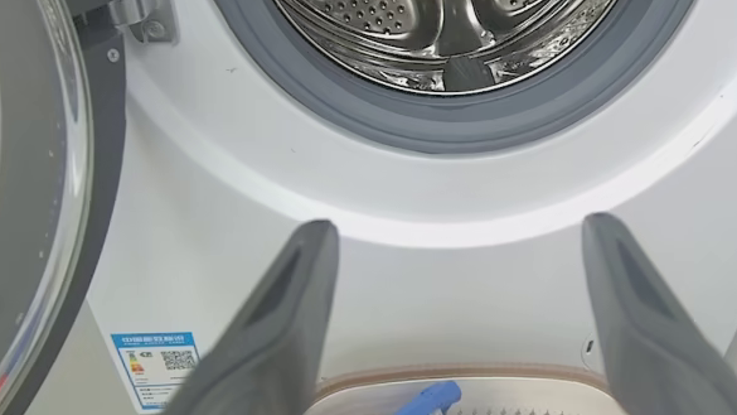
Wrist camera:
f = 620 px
the surface at [455, 158] / the surface at [25, 247] distance ... 11.3 in
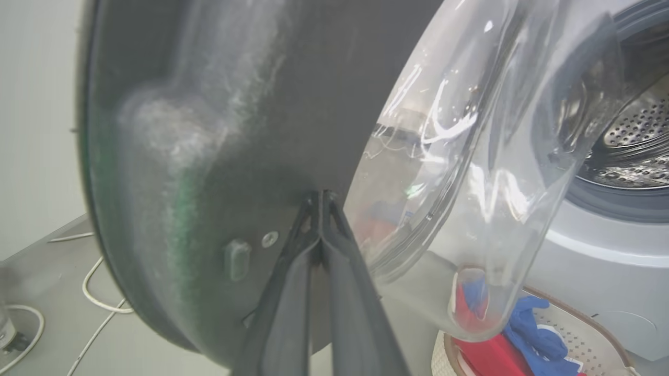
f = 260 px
the surface at [560, 233] / the surface at [89, 333] distance ... 38.9 in
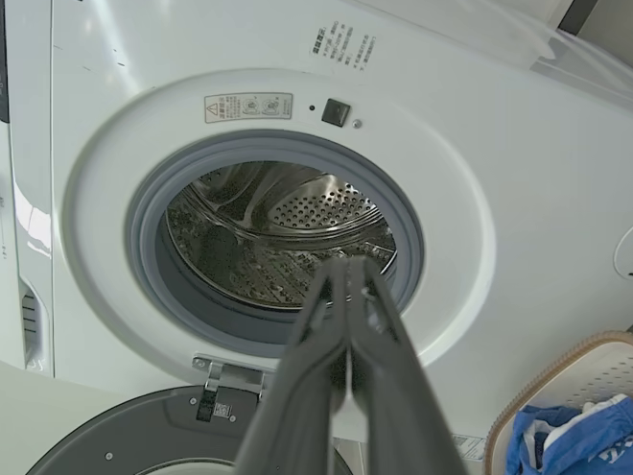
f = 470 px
the surface at [622, 181] / the surface at [431, 209] distance ... 7.4 in
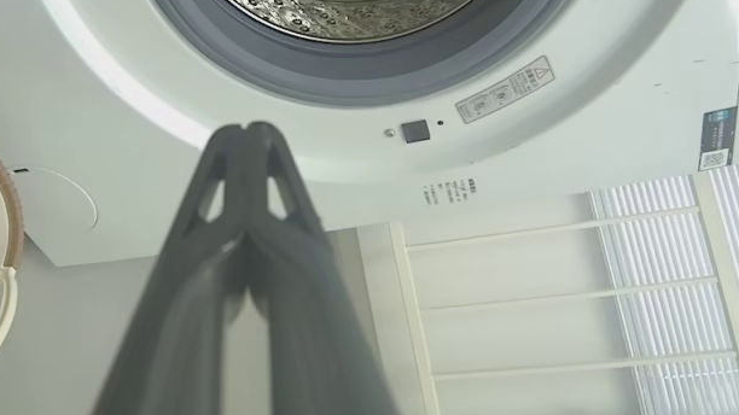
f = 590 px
the surface at [359, 86] / the surface at [355, 130] distance ... 1.9 in
